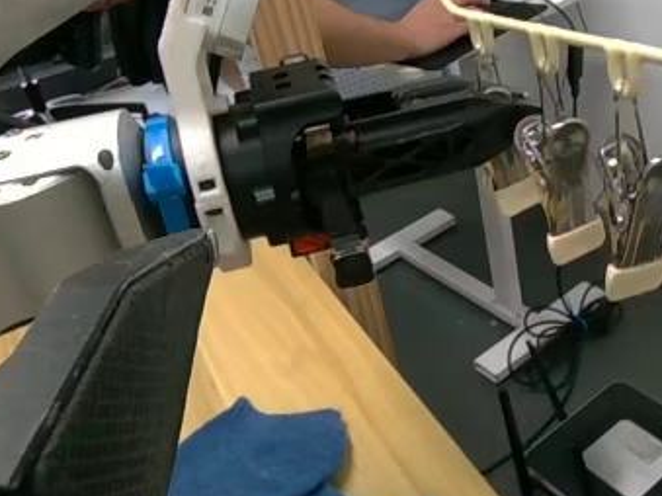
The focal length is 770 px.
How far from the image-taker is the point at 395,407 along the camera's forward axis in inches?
17.92

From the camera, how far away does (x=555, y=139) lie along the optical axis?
9.06 inches

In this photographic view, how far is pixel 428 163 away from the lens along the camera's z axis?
25.7 centimetres

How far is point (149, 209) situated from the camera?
0.259m

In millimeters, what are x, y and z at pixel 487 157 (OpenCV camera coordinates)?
(54, -31, 258)

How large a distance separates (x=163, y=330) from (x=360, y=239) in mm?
179

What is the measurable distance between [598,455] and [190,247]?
3.550 ft

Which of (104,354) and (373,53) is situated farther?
(373,53)

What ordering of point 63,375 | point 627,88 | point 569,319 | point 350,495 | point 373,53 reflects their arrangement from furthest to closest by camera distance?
point 569,319
point 373,53
point 350,495
point 627,88
point 63,375

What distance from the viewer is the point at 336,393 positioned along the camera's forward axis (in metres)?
0.474

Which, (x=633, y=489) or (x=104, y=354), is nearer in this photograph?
(x=104, y=354)

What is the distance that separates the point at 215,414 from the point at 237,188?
25.8cm

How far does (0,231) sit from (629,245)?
0.192m

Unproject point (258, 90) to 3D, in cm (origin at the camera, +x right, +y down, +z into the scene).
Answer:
(-2.4, -5.4, 25.9)

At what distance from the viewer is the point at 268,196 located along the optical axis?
256 millimetres

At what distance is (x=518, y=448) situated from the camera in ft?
3.521

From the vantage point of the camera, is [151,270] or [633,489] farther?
[633,489]

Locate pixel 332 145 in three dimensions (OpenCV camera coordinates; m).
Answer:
(0.001, -0.034, 0.250)

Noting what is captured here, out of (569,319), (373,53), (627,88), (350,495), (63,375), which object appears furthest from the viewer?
(569,319)

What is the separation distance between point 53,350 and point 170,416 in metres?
0.023

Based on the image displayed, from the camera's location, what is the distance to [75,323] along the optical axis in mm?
76

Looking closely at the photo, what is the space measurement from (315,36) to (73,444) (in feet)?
1.608

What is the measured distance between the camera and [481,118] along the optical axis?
24.9 centimetres
